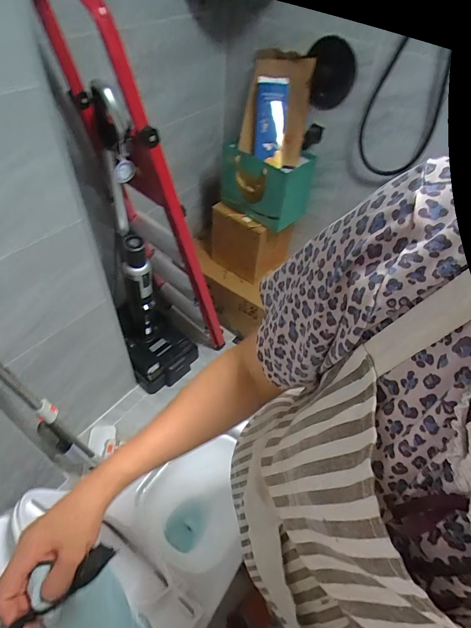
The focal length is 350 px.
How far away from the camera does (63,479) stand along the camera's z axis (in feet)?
4.29

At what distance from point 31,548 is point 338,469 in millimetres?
292

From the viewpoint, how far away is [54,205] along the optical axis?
86.7 cm

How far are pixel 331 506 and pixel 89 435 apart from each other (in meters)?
1.39

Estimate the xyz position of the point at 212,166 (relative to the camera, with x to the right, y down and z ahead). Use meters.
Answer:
(-0.117, -0.752, 1.783)

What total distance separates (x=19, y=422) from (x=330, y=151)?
1.35m

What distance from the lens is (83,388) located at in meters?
1.32

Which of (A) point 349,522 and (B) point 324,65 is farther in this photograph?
(B) point 324,65

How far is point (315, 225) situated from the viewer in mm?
1537

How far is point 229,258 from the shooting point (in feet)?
5.65

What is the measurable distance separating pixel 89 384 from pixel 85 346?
19.8cm

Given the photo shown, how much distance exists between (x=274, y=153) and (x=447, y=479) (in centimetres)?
129.4

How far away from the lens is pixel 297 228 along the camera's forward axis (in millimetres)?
1532

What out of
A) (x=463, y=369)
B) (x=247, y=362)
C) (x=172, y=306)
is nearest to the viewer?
(x=463, y=369)

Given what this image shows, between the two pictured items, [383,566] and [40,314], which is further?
[40,314]

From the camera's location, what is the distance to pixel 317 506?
10.30 inches

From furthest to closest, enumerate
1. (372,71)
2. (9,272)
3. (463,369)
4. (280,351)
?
(372,71) → (9,272) → (280,351) → (463,369)

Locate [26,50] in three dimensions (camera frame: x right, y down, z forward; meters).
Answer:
(-0.334, -0.422, 0.561)

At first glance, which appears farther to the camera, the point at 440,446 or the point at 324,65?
the point at 324,65

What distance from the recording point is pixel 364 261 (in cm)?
23.4

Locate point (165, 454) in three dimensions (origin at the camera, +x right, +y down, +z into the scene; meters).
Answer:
(-0.079, 0.158, 0.395)

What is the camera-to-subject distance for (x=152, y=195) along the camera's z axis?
1.07 m

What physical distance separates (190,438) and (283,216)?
3.681ft
